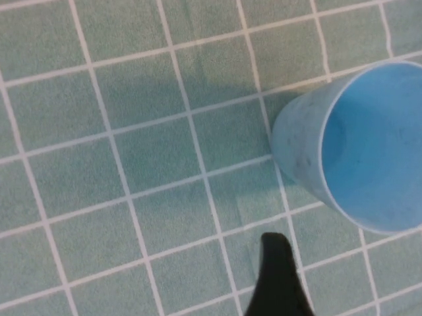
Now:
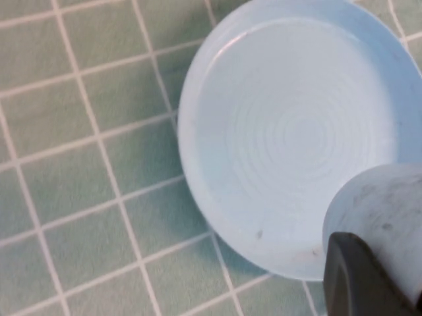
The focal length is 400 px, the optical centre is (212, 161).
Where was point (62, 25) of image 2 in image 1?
out of view
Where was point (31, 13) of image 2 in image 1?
out of view
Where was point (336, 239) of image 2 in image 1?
on the gripper
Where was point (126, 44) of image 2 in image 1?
out of view
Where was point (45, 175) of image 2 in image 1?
out of view
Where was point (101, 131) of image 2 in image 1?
out of view
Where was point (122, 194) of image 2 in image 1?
out of view
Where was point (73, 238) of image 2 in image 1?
out of view
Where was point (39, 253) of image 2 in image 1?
out of view
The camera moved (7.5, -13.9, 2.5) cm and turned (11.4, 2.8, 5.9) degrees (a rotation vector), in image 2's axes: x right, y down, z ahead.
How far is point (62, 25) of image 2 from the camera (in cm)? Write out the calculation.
Same point in image 1: out of view, so can't triangulate
Depth ≈ 27.6 cm
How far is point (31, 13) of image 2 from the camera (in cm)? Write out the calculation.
Same point in image 1: out of view, so can't triangulate
Depth ≈ 27.2 cm
